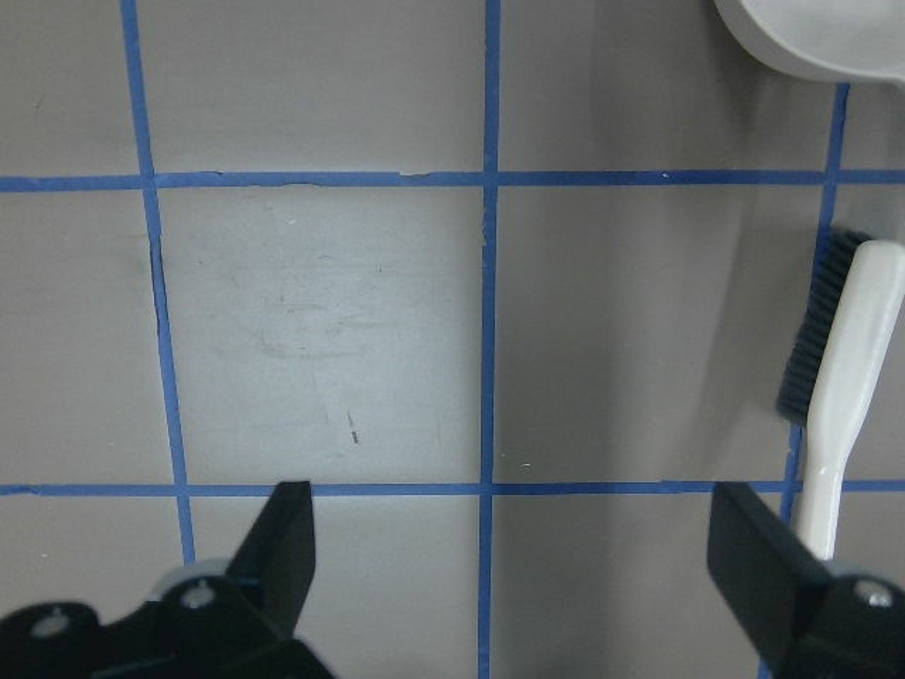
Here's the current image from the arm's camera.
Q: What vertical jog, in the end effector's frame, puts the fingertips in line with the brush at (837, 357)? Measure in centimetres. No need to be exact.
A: down: 3
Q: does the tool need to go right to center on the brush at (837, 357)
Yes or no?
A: yes
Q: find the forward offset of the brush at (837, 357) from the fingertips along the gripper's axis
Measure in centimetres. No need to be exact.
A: 28
